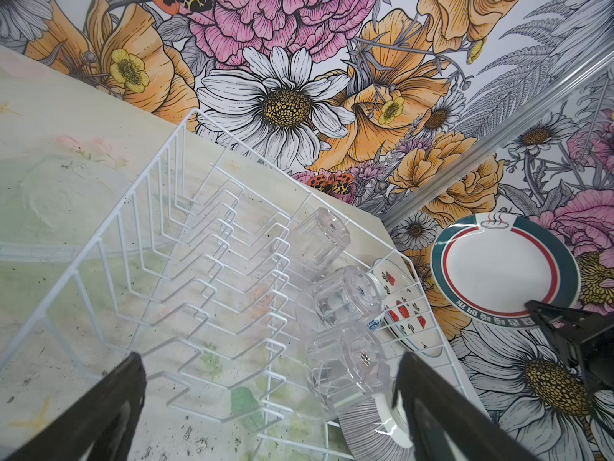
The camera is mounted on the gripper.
### Give me the difference in range between the point at (174, 39) and the point at (170, 376), the first being farther.
approx. 6.9 in

### Estimate depth: the point at (536, 432).
approx. 25.4 in

### what's the real distance the point at (536, 432) to the point at (327, 191)
approx. 27.0 in

### Which one's further back, the point at (198, 299) or the point at (401, 317)?
the point at (401, 317)

